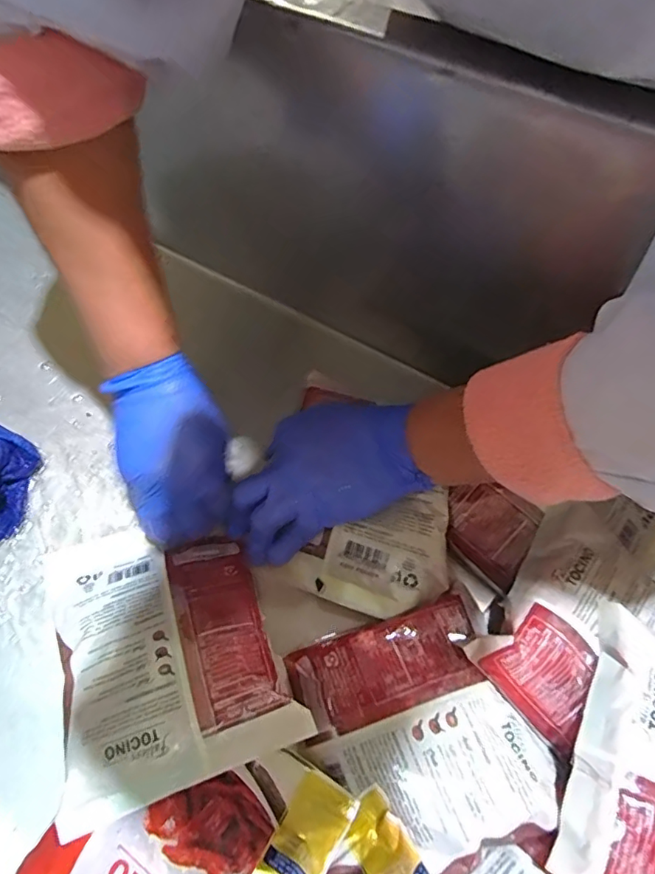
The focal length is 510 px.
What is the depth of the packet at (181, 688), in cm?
33.5
